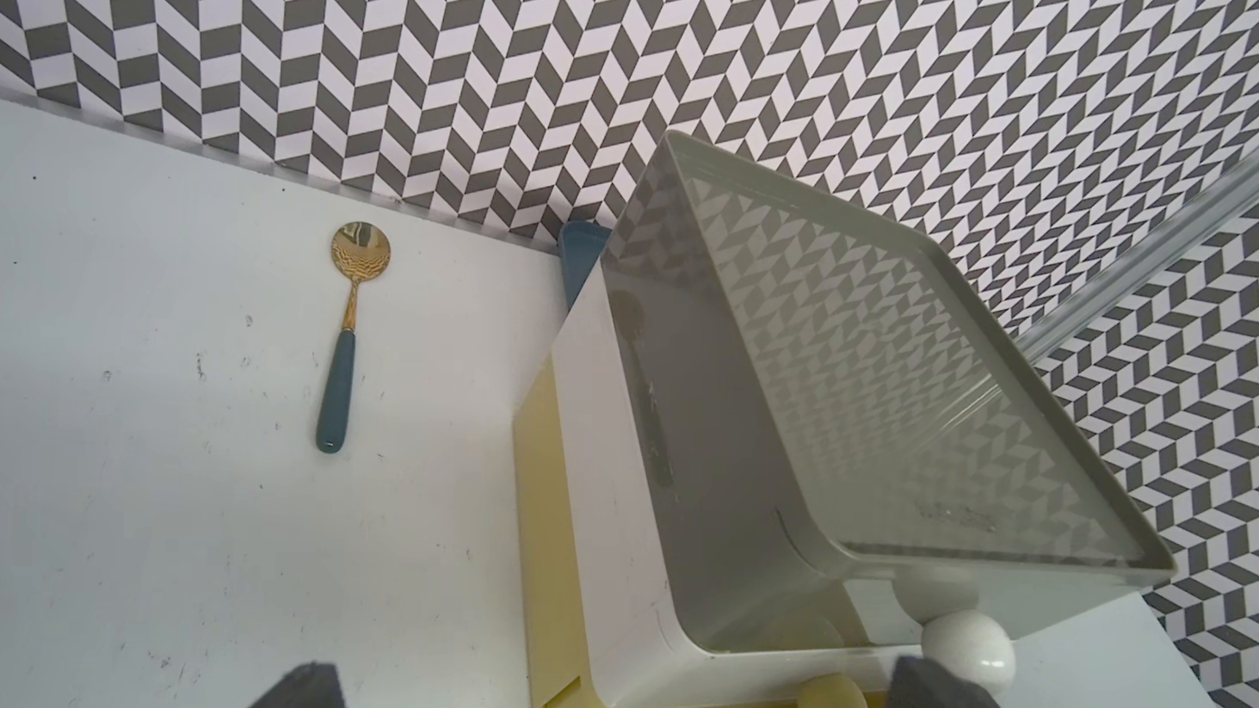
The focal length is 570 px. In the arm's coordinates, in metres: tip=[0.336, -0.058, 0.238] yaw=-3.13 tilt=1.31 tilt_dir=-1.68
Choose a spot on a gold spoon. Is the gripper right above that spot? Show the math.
Gold spoon: at (351, 333)
Where the gripper would land: below the picture
Offset right in the picture: about -0.077 m
Offset up in the picture: about 0.253 m
Picture right, in the arm's axes = (cos(yaw), sin(yaw)) = (cos(-3.13), sin(-3.13)) = (-1.000, -0.012)
Picture up, in the arm's axes = (-sin(yaw), cos(yaw)) = (0.012, -1.000)
Move = offset right * picture right + offset up * picture up = -0.077 * (-1.000, -0.012) + 0.253 * (0.012, -1.000) = (0.080, -0.252) m
Target = tip + move = (0.336, -0.058) + (0.080, -0.252) = (0.416, -0.310) m
Distance to move = sqrt(0.080^2 + (-0.252)^2) = 0.264 m
Lined up (within 0.02 m)? 0.264 >= 0.02, so no
